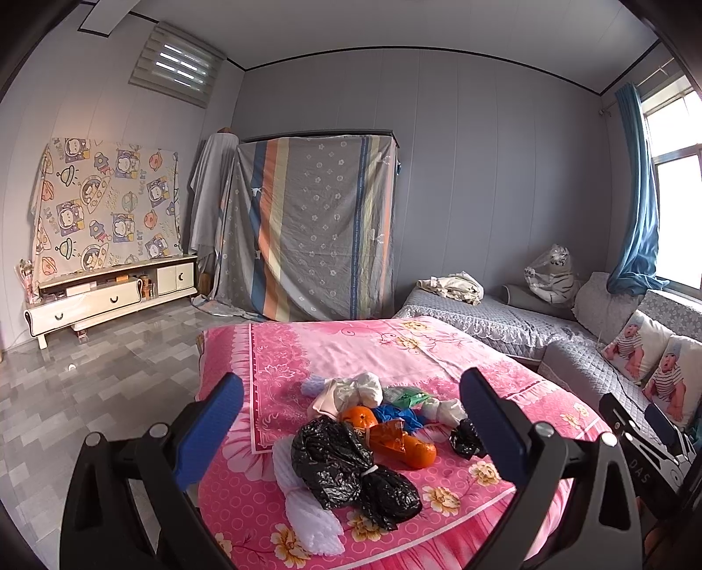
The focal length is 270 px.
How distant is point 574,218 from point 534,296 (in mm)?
955

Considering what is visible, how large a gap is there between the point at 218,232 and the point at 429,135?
2217 mm

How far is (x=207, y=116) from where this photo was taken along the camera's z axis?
7.416 ft

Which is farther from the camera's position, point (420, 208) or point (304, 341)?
point (420, 208)

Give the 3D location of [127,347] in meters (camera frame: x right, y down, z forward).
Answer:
(-1.569, 0.349, 1.377)

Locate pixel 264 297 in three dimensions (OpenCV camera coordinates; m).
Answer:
(-0.774, -0.008, 2.327)

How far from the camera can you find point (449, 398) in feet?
1.569

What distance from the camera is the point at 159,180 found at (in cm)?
194.2

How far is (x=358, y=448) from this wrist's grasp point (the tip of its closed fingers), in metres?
0.182

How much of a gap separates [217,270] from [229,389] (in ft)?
8.807

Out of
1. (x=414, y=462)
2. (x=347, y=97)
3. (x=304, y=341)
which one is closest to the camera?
(x=414, y=462)

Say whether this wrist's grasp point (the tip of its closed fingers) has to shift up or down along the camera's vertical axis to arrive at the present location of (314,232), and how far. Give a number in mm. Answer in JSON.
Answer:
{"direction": "up", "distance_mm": 560}

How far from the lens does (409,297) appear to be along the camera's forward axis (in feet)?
5.833

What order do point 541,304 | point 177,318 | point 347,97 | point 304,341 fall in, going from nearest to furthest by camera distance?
point 304,341 < point 541,304 < point 177,318 < point 347,97

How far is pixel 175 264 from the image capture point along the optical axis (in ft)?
7.414

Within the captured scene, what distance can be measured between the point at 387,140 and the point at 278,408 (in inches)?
78.49

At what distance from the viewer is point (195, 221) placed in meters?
2.397

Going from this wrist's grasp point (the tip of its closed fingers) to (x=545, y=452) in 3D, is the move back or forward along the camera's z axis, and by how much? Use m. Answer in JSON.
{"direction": "back", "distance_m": 0.078}

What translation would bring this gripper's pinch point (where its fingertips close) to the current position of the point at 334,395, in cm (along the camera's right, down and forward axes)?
(-2.6, 11.3, 26.0)

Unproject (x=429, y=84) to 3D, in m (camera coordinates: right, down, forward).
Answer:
(0.781, -2.136, 1.986)

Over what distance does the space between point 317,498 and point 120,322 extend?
96.24 inches

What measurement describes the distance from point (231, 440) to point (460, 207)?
2429mm

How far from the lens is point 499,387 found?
0.513 metres

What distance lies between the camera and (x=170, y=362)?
4.481ft

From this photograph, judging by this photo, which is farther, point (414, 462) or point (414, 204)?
point (414, 204)

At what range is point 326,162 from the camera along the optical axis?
1.954 m

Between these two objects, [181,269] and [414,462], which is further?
[181,269]
